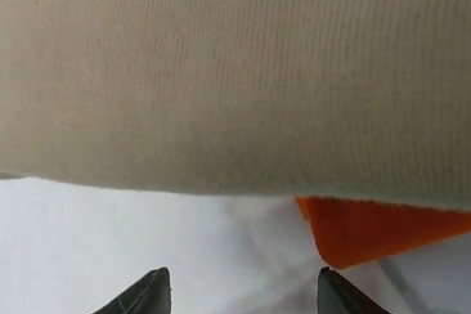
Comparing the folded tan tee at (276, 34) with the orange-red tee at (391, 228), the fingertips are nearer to the orange-red tee.
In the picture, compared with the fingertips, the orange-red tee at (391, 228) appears higher.
